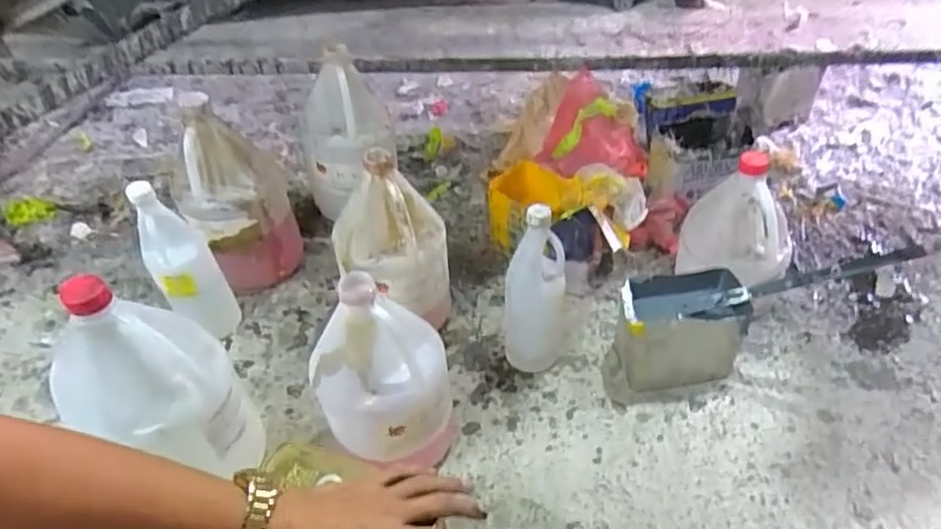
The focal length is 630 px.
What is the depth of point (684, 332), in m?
0.857
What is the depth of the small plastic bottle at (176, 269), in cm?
87.8
